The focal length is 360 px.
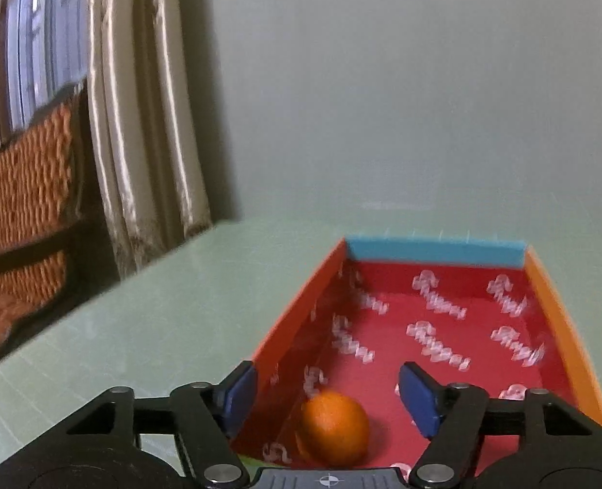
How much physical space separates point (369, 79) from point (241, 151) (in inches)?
10.93

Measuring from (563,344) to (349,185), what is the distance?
1.526 ft

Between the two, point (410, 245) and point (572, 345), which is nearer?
point (572, 345)

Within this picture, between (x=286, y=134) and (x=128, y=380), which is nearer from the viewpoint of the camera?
(x=128, y=380)

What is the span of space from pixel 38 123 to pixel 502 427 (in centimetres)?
119.8

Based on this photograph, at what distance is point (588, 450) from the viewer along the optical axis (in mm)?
49

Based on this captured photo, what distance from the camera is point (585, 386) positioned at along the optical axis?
121 millimetres

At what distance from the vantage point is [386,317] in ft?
0.970

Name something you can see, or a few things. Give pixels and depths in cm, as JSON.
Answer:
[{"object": "wicker chair", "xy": [20, 217], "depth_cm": 87.0}, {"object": "red-lined cardboard box", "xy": [558, 314], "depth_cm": 17.6}]

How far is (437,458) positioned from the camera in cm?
6.0

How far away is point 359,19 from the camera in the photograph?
49.2 cm

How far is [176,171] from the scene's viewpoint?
654 mm

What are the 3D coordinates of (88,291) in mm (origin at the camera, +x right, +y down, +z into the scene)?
(-473, 92, 704)

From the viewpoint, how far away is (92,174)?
0.701 m

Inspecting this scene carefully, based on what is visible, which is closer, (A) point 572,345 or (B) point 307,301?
(A) point 572,345

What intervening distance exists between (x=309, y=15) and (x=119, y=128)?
384 millimetres

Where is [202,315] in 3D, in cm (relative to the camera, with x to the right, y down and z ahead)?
(-9.7, 6.8, 34.2)

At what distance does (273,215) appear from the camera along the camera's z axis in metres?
0.686
